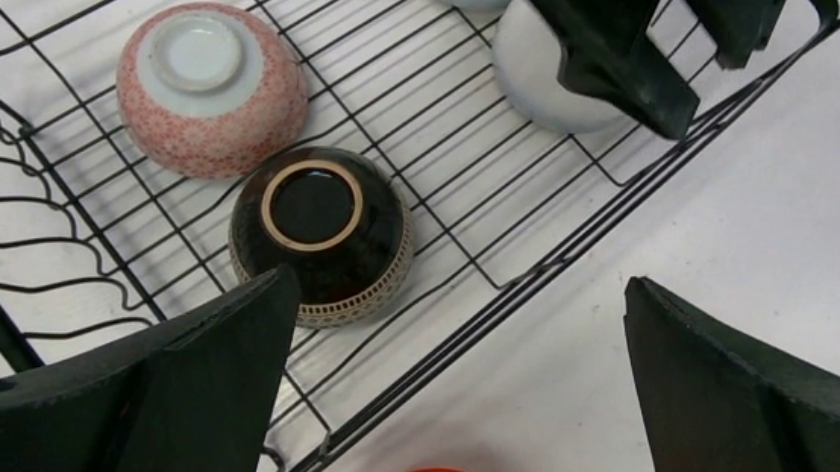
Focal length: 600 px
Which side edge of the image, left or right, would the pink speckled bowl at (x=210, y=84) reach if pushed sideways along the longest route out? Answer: right
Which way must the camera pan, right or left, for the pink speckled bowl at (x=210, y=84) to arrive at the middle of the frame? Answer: left
